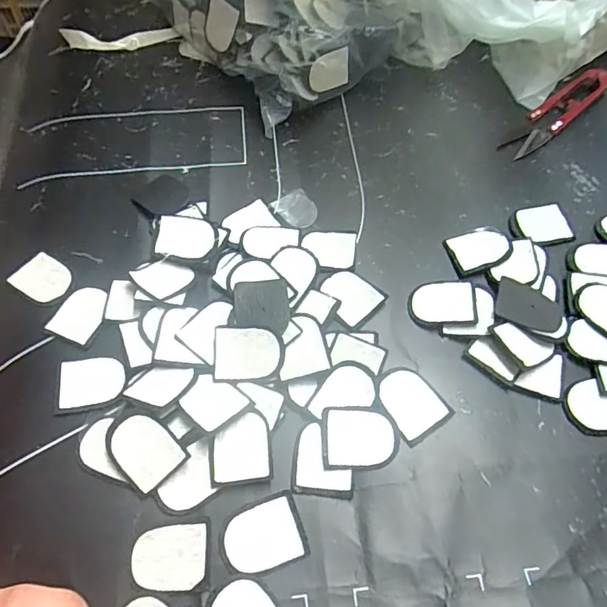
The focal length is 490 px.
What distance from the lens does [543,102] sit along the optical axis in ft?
1.08

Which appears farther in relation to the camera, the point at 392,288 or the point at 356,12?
the point at 356,12

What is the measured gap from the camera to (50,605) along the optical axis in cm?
16.4

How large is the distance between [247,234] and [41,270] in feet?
0.37

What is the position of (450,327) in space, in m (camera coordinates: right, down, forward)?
(0.074, 0.012, 0.249)

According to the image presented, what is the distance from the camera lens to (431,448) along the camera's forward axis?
0.734 ft

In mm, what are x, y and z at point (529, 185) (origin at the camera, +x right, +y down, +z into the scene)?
(137, -72, 299)

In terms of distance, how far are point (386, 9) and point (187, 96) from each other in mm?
141

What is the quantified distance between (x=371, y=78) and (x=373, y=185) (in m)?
0.09

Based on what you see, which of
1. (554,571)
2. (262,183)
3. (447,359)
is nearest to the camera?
(554,571)

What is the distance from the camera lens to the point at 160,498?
0.700ft

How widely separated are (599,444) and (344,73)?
25.8cm

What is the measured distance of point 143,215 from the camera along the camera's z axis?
0.29m

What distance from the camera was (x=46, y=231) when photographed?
0.939ft

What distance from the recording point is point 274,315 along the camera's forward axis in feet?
0.80

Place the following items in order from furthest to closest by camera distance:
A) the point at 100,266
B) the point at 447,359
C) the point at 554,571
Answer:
the point at 100,266, the point at 447,359, the point at 554,571

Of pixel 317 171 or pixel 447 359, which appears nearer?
pixel 447 359

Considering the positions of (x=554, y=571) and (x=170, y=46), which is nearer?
(x=554, y=571)

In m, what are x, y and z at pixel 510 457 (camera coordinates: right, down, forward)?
(0.093, 0.069, 0.221)

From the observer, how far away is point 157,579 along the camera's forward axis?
19.8cm

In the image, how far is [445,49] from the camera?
1.066ft

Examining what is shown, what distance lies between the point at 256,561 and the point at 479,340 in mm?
144
